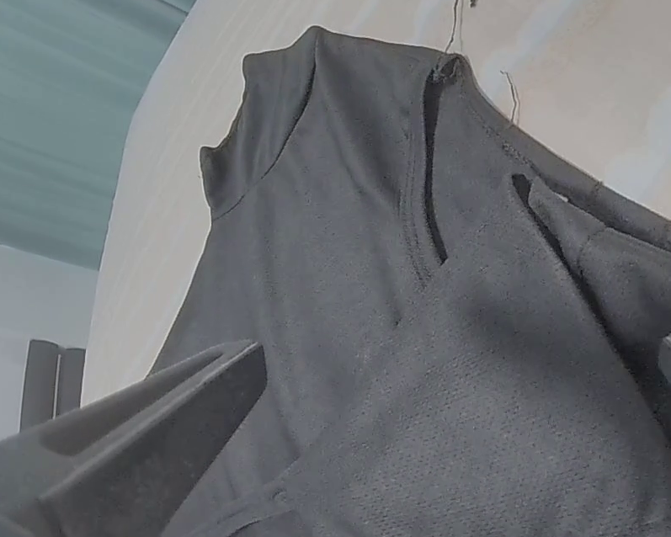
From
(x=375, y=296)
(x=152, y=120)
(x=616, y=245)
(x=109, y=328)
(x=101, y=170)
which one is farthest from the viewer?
(x=101, y=170)

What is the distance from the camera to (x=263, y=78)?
352 mm

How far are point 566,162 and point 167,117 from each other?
0.788 m

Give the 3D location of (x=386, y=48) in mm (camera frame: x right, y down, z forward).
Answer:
(25, -120, 220)

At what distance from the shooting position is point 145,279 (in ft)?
1.878

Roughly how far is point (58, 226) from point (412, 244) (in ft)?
8.473

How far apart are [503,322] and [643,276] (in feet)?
0.138

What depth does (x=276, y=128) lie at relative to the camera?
0.315m

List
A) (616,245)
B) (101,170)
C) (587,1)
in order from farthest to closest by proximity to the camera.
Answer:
(101,170), (587,1), (616,245)

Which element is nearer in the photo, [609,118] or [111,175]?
[609,118]

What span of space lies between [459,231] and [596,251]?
6.6 centimetres

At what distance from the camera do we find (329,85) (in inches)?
9.67

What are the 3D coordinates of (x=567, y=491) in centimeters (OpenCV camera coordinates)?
(5.4, 6.0, 10.0)

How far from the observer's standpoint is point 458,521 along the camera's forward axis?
0.122 meters

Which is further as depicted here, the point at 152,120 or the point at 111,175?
the point at 111,175

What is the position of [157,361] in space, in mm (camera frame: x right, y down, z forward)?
(-170, 93, 433)

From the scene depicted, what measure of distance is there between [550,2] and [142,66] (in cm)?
183.2

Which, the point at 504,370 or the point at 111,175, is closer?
the point at 504,370

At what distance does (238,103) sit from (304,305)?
0.909ft

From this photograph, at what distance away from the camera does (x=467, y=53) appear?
0.176 m

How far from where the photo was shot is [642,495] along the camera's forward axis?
87 mm

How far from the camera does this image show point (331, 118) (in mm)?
243

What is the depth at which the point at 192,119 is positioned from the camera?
0.587 meters
